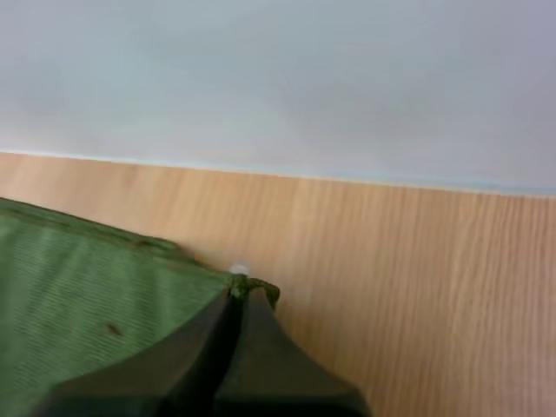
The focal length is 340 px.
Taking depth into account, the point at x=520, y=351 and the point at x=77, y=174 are 0.297 m apart.
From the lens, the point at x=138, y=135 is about 0.205 m away.
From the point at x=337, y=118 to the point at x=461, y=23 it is 0.057 m.
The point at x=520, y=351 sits 0.126 m from the camera.
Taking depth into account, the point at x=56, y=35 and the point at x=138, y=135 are 0.074 m apart.
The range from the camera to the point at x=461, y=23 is 0.087 m.
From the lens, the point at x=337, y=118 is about 0.137 m away.
